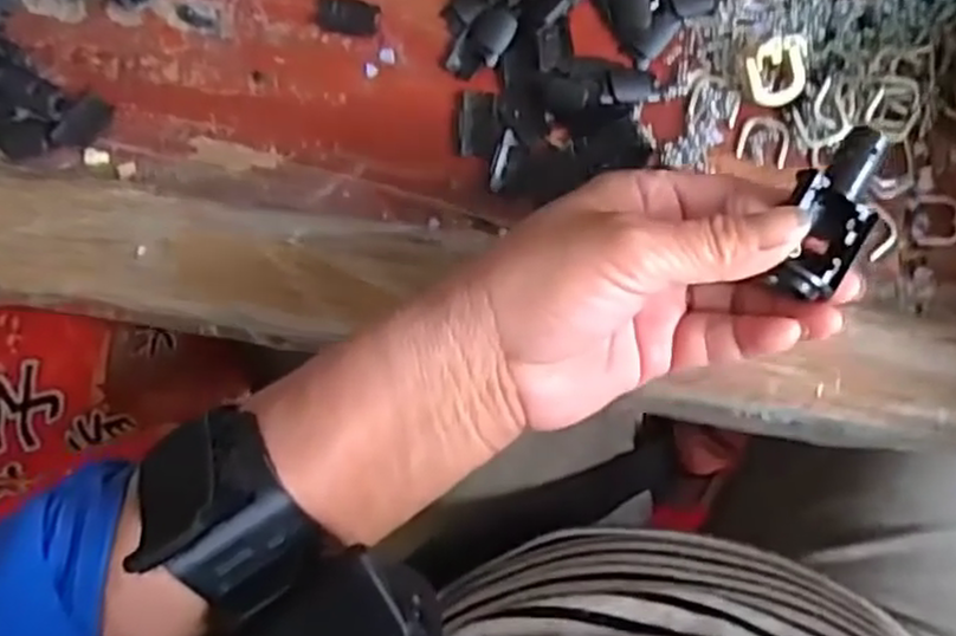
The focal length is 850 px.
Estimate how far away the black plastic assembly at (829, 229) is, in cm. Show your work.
Endpoints: (858, 126), (807, 302)
True size ~ 5.5 cm
Size in pixels = sqrt((858 - 807)**2 + (302 - 126)**2) = 183 px
Depth = focal length * true size / size in pixels = 850 * 5.5 / 183 = 25.5 cm
